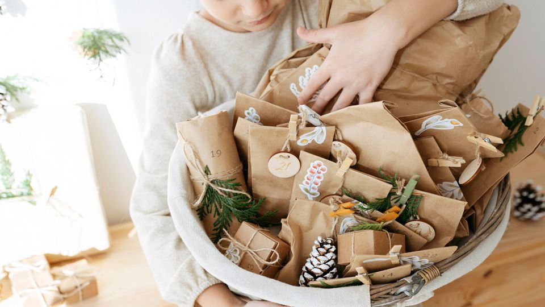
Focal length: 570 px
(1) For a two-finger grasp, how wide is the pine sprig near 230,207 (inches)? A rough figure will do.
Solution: about 3 inches
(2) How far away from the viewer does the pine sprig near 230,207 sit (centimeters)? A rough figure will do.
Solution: about 68 centimeters
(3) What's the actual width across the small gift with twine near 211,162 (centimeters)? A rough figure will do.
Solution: about 6 centimeters
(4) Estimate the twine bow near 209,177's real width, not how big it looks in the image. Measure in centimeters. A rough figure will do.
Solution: about 8 centimeters
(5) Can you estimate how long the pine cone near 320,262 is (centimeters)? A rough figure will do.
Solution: about 6 centimeters
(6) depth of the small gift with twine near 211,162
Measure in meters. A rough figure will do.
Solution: about 0.68 meters
